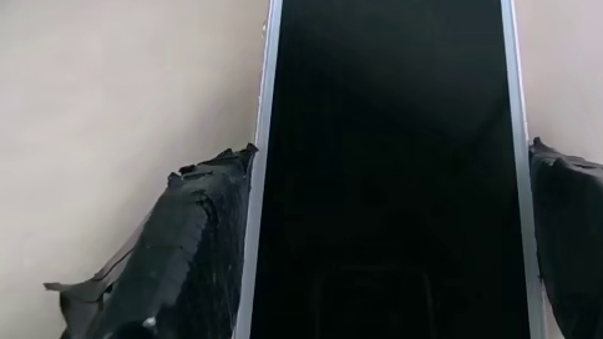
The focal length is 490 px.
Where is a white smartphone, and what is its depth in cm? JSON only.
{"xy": [390, 315], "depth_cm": 8.7}
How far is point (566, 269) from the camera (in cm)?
8.1
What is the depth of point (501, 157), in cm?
9.7
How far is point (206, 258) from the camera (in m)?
0.066
